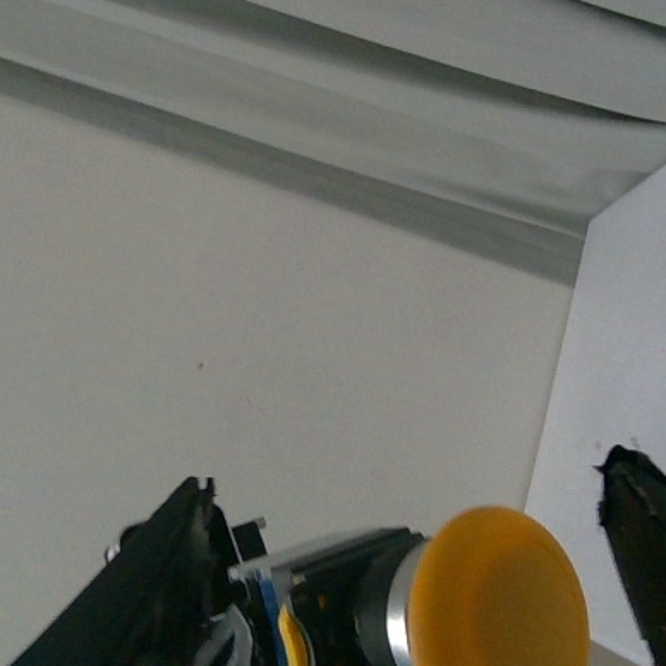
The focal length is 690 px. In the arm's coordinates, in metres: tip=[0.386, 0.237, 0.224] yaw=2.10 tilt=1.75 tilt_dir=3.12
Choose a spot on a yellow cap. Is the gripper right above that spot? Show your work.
Yellow cap: at (496, 608)
Spot straight below the gripper: (489, 524)
Error right in the image ≈ -0.009 m
Error up in the image ≈ -0.007 m
Image right, in the arm's axes = (cos(yaw), sin(yaw)) = (cos(2.10), sin(2.10)) = (-0.505, 0.863)
Image up, in the arm's axes = (-sin(yaw), cos(yaw)) = (-0.863, -0.505)
Move = error right · image right + error up · image up = -0.009 · (-0.505, 0.863) + (-0.007) · (-0.863, -0.505) = (0.011, -0.004) m
New position = tip + move = (0.386, 0.237) + (0.011, -0.004) = (0.397, 0.233) m
Distance to move = √(0.011² + (-0.004)²) = 0.012 m
Lined up (within 0.02 m)? 0.012 < 0.02, so yes
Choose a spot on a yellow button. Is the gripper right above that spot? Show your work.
Yellow button: at (297, 651)
Spot straight below the gripper: (489, 524)
Error right in the image ≈ -0.033 m
Error up in the image ≈ 0.016 m (measured in the arm's xy plane; from this camera angle, the point appears below the landing spot)
Image right, in the arm's axes = (cos(yaw), sin(yaw)) = (cos(2.10), sin(2.10)) = (-0.505, 0.863)
Image up, in the arm's axes = (-sin(yaw), cos(yaw)) = (-0.863, -0.505)
Move = error right · image right + error up · image up = -0.033 · (-0.505, 0.863) + 0.016 · (-0.863, -0.505) = (0.003, -0.037) m
New position = tip + move = (0.386, 0.237) + (0.003, -0.037) = (0.389, 0.200) m
Distance to move = √(0.003² + (-0.037)²) = 0.037 m
Lined up (within 0.02 m)? 0.037 ≥ 0.02, so no
